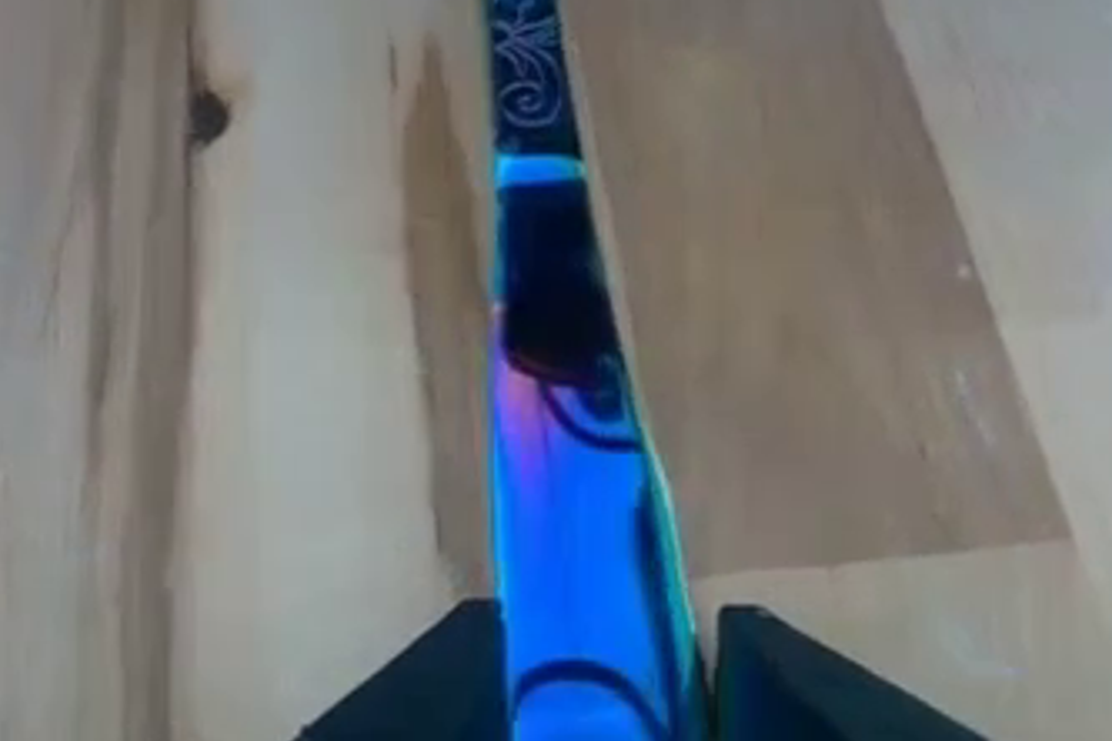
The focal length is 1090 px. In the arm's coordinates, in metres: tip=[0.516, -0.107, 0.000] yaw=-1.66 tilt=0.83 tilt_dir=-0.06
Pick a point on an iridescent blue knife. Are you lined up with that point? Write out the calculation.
Iridescent blue knife: at (562, 535)
Where the gripper would land if lowered straight down: (603, 666)
Offset right in the image ~ -0.004 m
Offset up in the image ~ 0.011 m
Image right, in the arm's axes = (cos(yaw), sin(yaw)) = (cos(-1.66), sin(-1.66)) = (-0.089, -0.996)
Image up, in the arm's axes = (-sin(yaw), cos(yaw)) = (0.996, -0.089)
Move = offset right * image right + offset up * image up = -0.004 * (-0.089, -0.996) + 0.011 * (0.996, -0.089) = (0.011, 0.003) m
Target = tip + move = (0.516, -0.107) + (0.011, 0.003) = (0.527, -0.104) m
Length of the move = sqrt(0.011**2 + 0.003**2) = 0.011 m
Lined up (within 0.02 m)? 0.011 < 0.02, so yes
